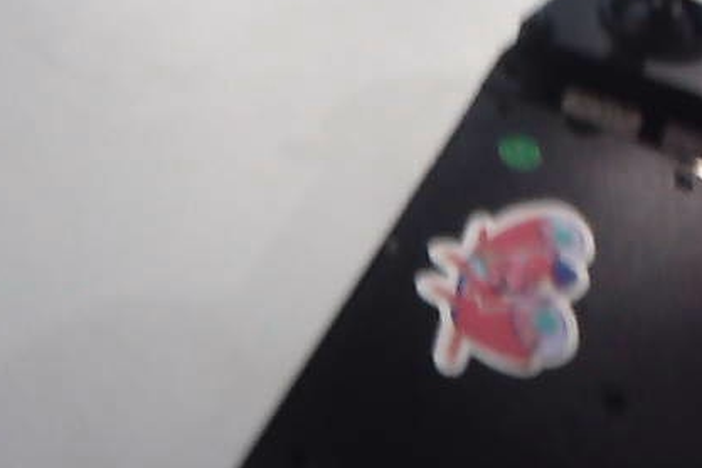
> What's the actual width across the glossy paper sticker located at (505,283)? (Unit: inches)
Probably around 1.5 inches.
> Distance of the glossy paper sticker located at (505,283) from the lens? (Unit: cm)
16.3 centimetres.
